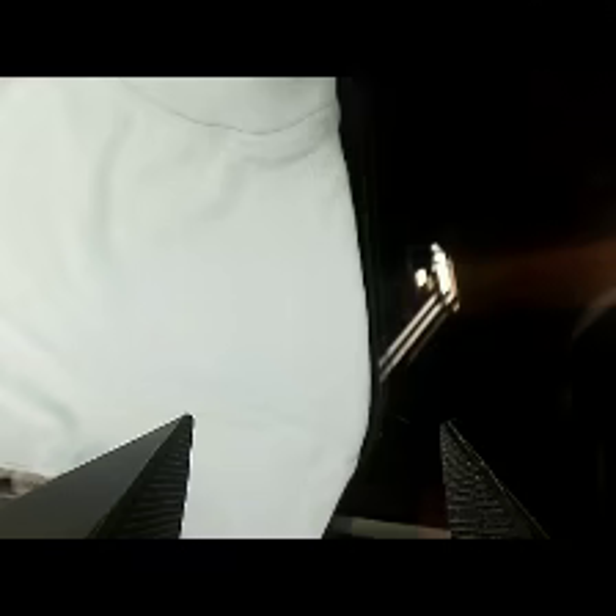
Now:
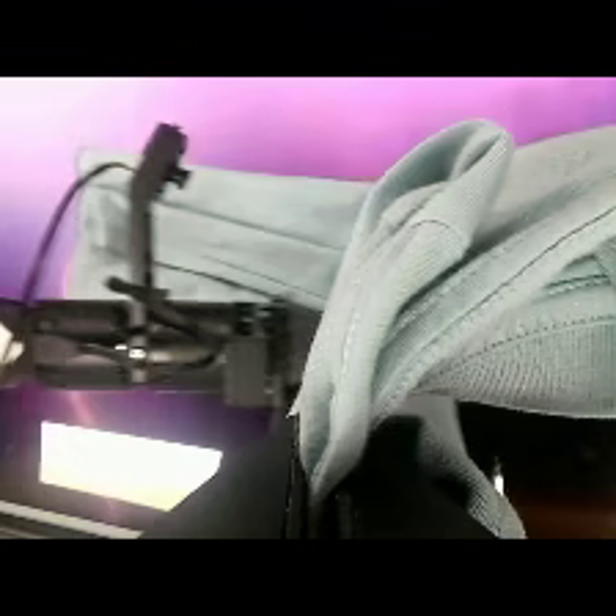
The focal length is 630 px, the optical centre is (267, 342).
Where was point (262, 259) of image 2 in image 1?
out of view
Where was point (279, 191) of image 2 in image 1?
out of view
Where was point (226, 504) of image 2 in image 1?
on the gripper
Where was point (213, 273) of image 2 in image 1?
out of view
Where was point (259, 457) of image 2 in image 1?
on the gripper
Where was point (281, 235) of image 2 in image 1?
out of view
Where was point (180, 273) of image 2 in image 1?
out of view
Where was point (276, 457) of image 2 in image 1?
on the gripper
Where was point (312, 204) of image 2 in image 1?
out of view
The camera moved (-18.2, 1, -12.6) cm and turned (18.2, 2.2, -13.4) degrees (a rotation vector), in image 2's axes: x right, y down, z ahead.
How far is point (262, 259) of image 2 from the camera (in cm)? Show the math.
In image 1: out of view, so can't triangulate
Depth ≈ 45.3 cm
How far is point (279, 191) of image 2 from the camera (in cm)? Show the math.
In image 1: out of view, so can't triangulate
Depth ≈ 44.3 cm
